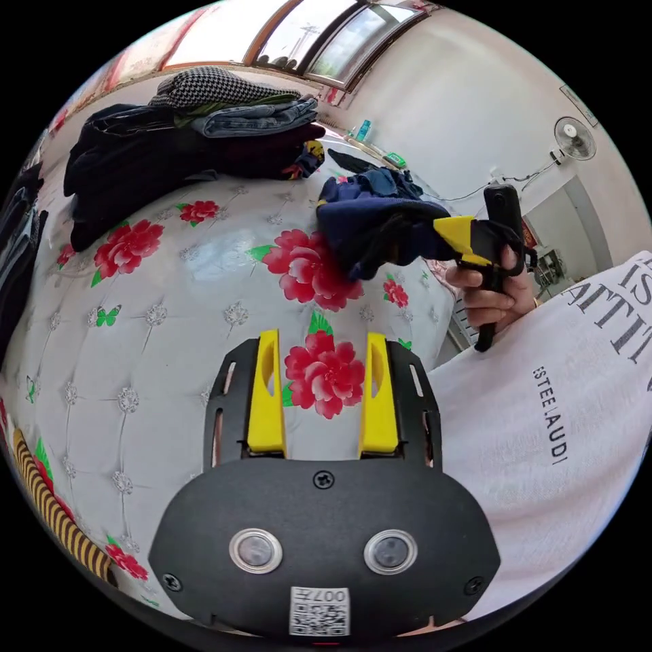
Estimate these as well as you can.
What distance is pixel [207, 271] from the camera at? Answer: 0.277 m
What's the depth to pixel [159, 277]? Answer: 0.234 m
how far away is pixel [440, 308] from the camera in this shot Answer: 0.551 m
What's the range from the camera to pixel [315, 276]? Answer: 0.366 m
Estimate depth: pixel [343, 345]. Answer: 0.332 m
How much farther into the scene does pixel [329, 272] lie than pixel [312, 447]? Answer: 0.143 m
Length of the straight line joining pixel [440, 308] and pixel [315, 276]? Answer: 0.429 m
